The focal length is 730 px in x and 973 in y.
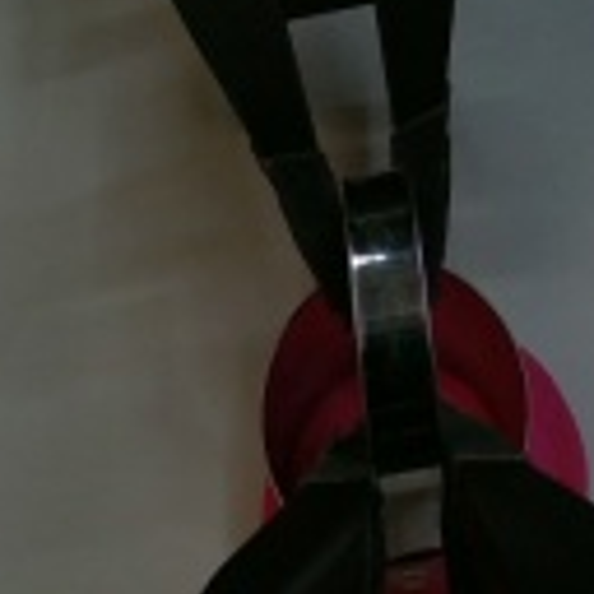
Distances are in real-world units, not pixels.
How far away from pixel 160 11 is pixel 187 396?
117 millimetres

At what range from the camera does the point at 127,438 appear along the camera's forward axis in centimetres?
20.0

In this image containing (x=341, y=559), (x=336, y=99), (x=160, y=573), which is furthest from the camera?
(x=336, y=99)

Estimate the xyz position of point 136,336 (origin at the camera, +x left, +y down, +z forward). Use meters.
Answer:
(0.045, 0.009, 0.213)

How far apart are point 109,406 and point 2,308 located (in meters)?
0.046

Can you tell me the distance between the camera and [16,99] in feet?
0.846

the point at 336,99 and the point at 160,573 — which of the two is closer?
the point at 160,573

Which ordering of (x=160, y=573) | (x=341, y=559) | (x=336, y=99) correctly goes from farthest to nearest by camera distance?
(x=336, y=99) > (x=160, y=573) > (x=341, y=559)

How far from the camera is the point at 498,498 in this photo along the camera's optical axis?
0.333ft

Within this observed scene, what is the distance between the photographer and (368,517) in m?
0.102

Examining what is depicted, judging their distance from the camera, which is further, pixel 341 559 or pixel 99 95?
pixel 99 95

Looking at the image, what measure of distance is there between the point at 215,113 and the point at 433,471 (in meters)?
0.150

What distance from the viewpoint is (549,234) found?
0.204 meters

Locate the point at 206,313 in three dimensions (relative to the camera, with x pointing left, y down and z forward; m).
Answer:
(0.026, 0.004, 0.213)

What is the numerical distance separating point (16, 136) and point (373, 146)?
11.8 cm

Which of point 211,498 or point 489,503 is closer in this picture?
point 489,503

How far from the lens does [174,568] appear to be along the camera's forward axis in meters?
0.182

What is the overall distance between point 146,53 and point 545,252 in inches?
5.65

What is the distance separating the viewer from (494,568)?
3.48 inches

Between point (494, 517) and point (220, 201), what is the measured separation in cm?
14.9

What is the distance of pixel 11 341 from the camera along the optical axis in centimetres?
22.1

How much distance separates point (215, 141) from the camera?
240 millimetres

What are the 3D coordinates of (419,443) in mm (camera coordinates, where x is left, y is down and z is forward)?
(-20, 18, 118)
